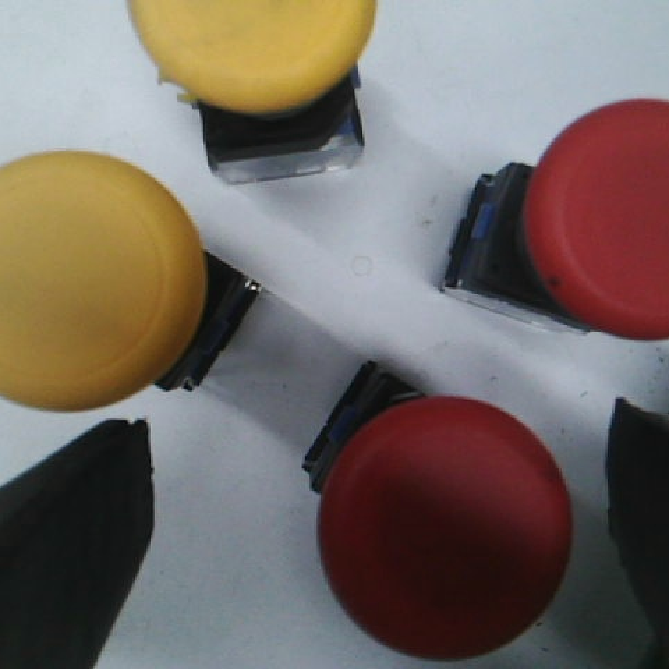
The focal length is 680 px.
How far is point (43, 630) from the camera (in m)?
0.08
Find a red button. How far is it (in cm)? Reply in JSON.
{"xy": [448, 526], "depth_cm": 10.1}
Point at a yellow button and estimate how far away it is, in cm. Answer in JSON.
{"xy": [68, 279], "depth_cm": 9.7}
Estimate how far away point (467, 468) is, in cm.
10.2
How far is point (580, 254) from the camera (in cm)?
10.6
